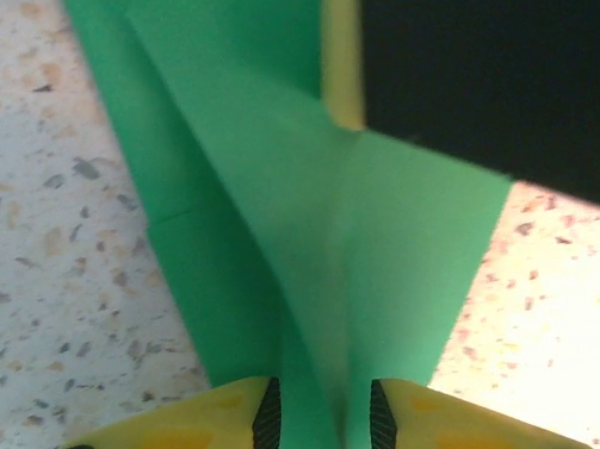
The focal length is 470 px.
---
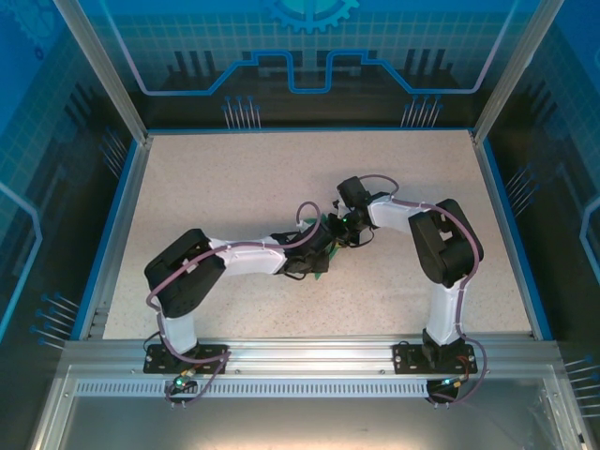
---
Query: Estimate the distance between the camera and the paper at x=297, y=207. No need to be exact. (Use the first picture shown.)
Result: 97 mm
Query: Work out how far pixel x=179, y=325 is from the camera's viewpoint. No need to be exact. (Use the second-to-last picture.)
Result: 93 mm
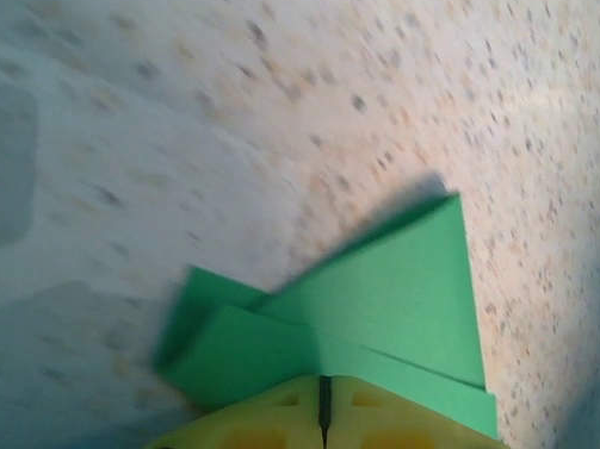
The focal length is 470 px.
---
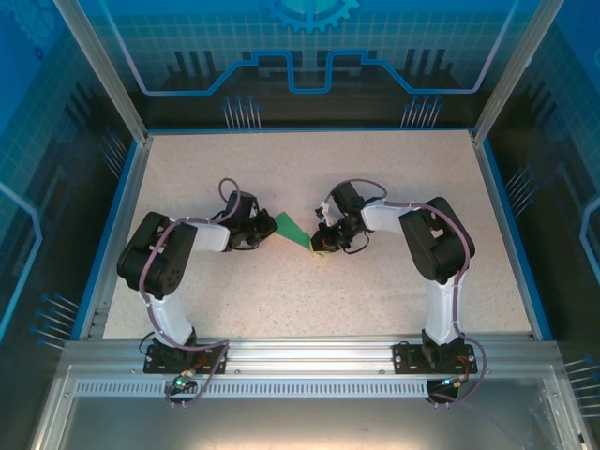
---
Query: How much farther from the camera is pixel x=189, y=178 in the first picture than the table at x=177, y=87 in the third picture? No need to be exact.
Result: 21 mm
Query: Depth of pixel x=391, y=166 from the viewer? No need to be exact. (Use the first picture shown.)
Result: 101 mm
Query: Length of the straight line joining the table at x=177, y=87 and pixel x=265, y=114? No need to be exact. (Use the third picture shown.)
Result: 16 mm
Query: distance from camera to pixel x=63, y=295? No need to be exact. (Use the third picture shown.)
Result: 65 mm
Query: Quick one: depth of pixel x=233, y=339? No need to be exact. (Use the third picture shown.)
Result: 81 mm
